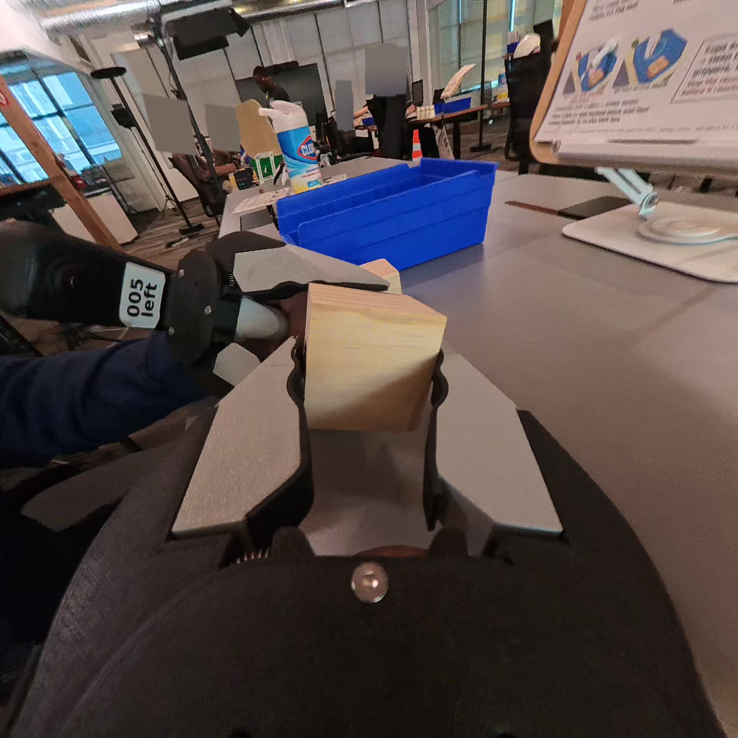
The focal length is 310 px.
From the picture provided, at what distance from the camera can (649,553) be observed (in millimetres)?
152

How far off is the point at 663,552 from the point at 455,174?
52.7 centimetres

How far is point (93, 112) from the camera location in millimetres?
4882

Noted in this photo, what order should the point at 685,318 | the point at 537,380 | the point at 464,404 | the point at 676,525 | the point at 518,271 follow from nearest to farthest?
the point at 464,404, the point at 676,525, the point at 537,380, the point at 685,318, the point at 518,271

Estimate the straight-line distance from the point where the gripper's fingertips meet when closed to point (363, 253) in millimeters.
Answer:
299

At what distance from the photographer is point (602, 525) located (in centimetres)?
6.2

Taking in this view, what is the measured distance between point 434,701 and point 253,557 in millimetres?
42

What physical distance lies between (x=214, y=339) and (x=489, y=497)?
18.6 centimetres

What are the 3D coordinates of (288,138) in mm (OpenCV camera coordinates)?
(-191, -548, 737)

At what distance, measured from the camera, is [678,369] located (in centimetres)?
23.1

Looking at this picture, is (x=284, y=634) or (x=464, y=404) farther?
(x=464, y=404)

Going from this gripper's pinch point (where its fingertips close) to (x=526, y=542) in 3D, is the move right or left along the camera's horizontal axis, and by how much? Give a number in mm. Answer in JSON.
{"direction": "right", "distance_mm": 31}

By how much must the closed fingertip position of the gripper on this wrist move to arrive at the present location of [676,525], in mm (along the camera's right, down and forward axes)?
(157, 94, 5)

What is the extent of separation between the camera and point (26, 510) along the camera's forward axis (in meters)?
0.41

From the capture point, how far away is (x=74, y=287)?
15.8 centimetres

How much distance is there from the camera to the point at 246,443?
7.9 cm

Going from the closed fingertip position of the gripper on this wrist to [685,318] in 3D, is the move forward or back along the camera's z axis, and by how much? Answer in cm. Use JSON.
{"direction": "forward", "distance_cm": 11.8}

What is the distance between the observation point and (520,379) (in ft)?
0.83

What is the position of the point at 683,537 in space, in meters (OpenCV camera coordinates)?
(0.156, 0.083, 0.154)

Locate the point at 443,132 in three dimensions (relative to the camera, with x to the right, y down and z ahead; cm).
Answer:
(91.5, -289.6, 379.1)

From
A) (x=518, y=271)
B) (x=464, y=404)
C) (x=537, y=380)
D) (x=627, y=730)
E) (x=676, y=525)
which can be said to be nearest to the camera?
(x=627, y=730)

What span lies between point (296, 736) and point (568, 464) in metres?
0.07

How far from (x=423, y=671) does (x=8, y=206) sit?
9.857 feet

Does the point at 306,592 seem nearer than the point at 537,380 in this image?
Yes

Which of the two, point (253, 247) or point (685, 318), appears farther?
point (685, 318)

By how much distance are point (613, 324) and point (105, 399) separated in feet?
1.59

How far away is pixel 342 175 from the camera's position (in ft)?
4.27
